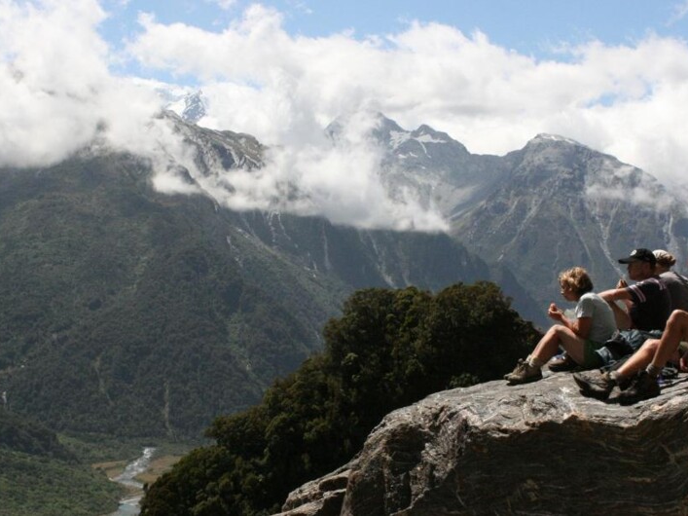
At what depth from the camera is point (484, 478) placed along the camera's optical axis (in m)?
18.7

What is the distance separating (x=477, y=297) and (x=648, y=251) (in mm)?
33925

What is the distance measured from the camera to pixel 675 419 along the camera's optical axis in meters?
16.2

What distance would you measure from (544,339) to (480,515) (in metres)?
4.18

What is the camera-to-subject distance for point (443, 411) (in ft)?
66.9

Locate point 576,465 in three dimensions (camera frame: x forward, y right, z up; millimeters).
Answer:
(17430, 4514, -4033)

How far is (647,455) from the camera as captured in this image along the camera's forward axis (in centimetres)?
1654

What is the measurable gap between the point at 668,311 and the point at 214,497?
145 ft

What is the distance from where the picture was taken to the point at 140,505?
6878cm

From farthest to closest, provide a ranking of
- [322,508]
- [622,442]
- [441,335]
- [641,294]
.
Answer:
[441,335], [322,508], [641,294], [622,442]

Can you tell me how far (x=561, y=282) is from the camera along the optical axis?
20.4 metres

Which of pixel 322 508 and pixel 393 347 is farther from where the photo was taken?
pixel 393 347

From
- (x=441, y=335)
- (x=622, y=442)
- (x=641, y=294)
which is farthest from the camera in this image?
(x=441, y=335)

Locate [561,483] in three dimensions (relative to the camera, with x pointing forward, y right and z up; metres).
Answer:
(17.57, 4.27, -4.41)

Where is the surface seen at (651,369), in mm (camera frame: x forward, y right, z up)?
(16912, 5792, -2099)

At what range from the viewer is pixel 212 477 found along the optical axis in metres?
61.6

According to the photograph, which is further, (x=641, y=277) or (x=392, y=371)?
(x=392, y=371)

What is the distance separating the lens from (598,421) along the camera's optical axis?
17039mm

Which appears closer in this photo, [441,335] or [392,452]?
[392,452]

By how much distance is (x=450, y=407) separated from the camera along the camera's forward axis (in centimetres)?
2026

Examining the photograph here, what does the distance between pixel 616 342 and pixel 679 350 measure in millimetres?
1272

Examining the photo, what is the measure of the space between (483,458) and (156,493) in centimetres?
4929

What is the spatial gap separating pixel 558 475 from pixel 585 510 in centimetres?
81
